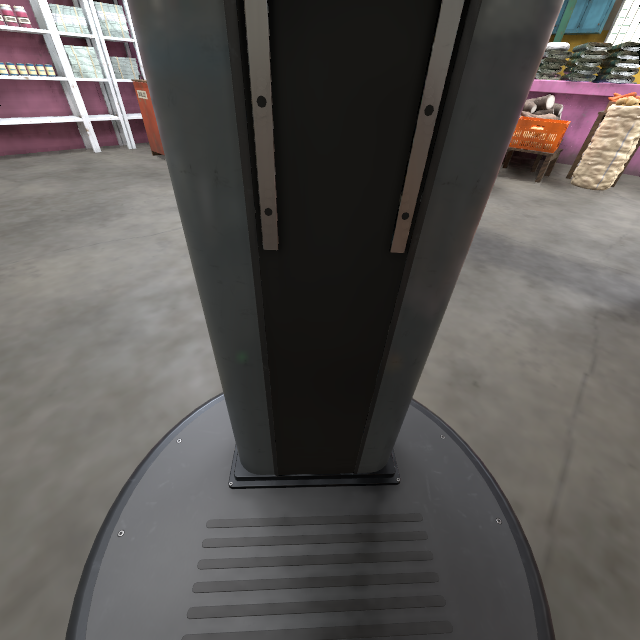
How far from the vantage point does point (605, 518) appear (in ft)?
2.229

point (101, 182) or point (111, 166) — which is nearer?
point (101, 182)

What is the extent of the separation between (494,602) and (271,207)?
50.5 centimetres

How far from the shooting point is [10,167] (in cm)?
263.4

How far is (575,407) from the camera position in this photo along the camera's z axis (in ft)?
2.996

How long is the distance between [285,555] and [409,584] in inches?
6.18

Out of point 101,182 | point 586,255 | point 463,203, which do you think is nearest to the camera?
point 463,203

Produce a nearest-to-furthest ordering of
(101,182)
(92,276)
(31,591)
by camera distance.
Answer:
(31,591) → (92,276) → (101,182)

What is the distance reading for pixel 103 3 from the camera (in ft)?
9.185

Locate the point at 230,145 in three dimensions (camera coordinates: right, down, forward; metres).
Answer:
(-0.053, -0.104, 0.181)

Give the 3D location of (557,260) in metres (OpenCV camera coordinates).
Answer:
(1.322, -0.331, 1.690)

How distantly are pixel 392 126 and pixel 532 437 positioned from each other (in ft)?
3.113

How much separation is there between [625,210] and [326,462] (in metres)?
3.380

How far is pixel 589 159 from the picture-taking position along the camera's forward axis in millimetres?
2844

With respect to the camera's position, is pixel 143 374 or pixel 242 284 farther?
pixel 143 374

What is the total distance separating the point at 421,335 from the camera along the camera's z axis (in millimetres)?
286

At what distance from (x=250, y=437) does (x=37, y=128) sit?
4.318 meters

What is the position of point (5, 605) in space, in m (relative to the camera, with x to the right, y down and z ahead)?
(-0.548, 0.497, 0.529)

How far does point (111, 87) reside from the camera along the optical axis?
3069 mm

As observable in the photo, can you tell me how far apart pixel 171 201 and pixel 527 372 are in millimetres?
2316

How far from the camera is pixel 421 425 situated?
0.546 m

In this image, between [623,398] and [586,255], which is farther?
[586,255]

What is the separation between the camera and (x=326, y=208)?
20.6 cm
